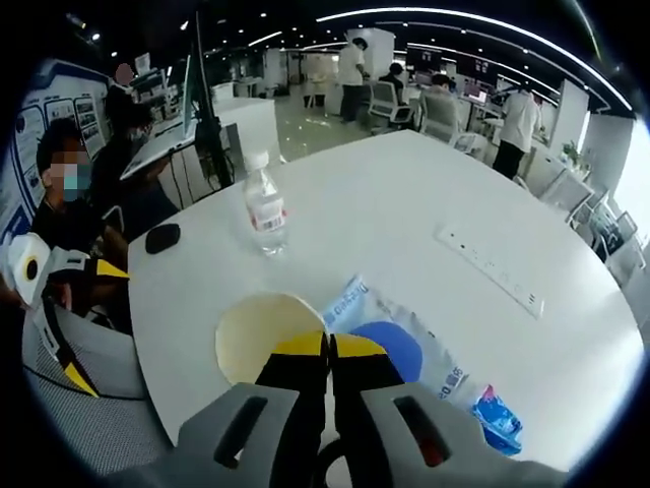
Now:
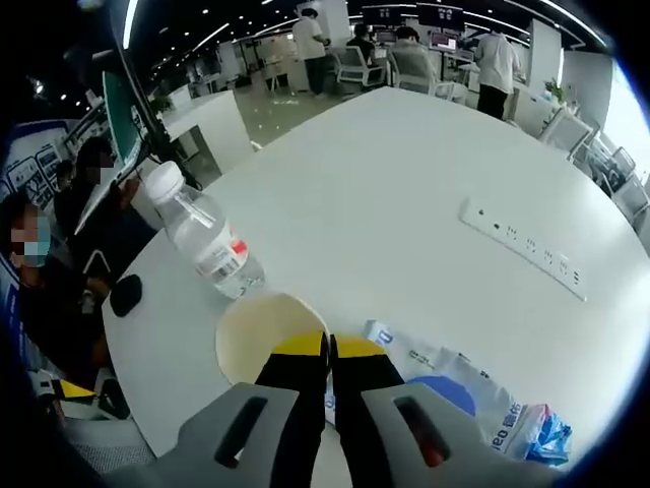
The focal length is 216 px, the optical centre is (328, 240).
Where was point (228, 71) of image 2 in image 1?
[269, 78]
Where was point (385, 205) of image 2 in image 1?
[381, 217]
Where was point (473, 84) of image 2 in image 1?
[496, 138]
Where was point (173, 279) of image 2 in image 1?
[211, 233]
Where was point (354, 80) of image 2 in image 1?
[383, 115]
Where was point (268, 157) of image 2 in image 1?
[302, 167]
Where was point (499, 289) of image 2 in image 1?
[453, 286]
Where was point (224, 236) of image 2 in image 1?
[280, 202]
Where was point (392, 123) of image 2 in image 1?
[403, 162]
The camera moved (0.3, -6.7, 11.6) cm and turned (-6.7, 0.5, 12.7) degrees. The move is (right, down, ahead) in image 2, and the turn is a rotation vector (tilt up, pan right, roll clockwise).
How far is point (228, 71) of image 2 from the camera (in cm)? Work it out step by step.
Same point in image 1: (269, 78)
Lens distortion: too large to triangulate
Depth by eye ≈ 366.3 cm
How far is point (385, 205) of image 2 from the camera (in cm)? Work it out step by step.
Same point in image 1: (381, 217)
Lens distortion: small
Corrected for the turn = (381, 217) rotated by (6.7, -0.5, -12.7) degrees = (371, 180)
Disparity in y = 180 - 205 = -25 px
Pixels from centre = 180 - 240 = -60 px
Depth = (focal length × move down - pixels from centre × move ahead) / disparity = (216 × (-6.7) - (-60) × 11.6) / (-25) = (-1447.2 - (-696)) / (-25) = -751.2 / (-25) = 30.0 cm
